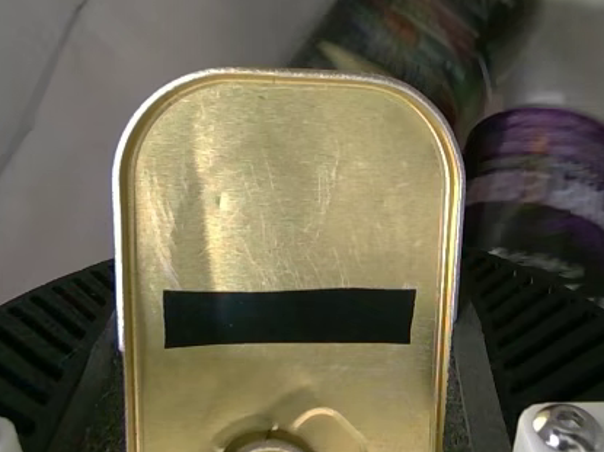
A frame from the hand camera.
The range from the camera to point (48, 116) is 23.5 centimeters.
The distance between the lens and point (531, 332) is 8.6 centimeters.
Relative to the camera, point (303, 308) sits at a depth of 9.4 centimeters.
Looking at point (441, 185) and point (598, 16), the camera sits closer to point (441, 185).
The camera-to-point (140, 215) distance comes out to 9.1 centimeters.
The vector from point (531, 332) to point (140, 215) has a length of 6.4 centimeters.
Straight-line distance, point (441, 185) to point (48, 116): 19.2 centimeters.
